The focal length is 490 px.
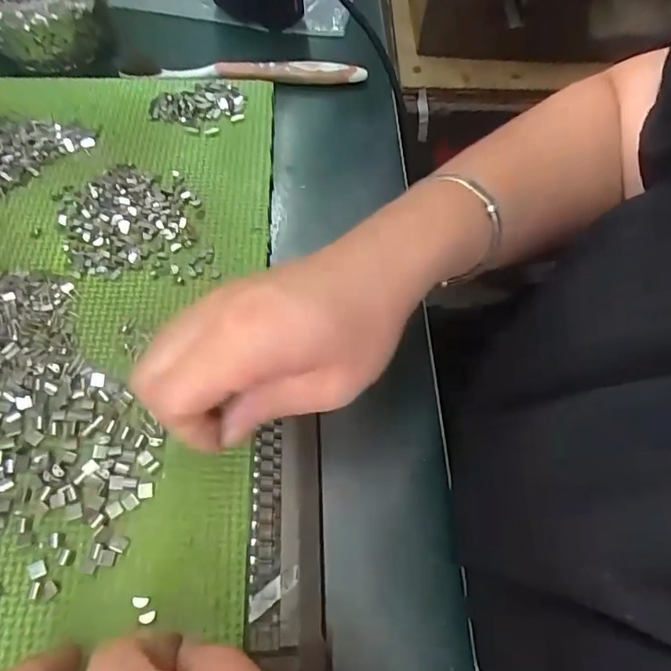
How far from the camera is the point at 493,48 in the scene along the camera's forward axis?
16.08 inches

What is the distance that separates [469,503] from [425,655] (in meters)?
0.081

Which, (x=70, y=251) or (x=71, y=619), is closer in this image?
(x=71, y=619)

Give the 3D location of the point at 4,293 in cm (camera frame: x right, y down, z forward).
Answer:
(-18.2, -2.3, 27.2)

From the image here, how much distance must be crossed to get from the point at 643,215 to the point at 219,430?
19.6 cm

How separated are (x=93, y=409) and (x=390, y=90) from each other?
0.317m

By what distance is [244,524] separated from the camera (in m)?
0.226

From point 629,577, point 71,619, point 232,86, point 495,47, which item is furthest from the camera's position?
point 495,47

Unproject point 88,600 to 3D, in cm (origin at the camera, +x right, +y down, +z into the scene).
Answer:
(-10.5, 11.3, 21.0)

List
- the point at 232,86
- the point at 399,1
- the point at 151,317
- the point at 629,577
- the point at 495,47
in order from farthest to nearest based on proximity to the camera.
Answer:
the point at 399,1 → the point at 495,47 → the point at 232,86 → the point at 151,317 → the point at 629,577

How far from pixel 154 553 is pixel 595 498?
0.596ft

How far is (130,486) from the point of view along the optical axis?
231 millimetres

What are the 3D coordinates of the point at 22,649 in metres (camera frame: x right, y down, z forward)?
(-0.128, 0.128, 0.202)

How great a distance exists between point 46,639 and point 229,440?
0.363ft

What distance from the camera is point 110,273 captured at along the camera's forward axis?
28.7 cm

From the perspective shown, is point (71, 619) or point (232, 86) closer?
point (71, 619)

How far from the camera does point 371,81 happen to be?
15.42 inches

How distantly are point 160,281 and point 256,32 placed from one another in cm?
26.8

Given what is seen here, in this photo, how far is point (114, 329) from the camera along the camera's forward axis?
0.889 ft

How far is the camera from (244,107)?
35.4 cm

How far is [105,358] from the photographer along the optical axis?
26.3 centimetres

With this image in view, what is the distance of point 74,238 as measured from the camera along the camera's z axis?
0.973 ft

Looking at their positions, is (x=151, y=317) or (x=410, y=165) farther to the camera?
(x=410, y=165)
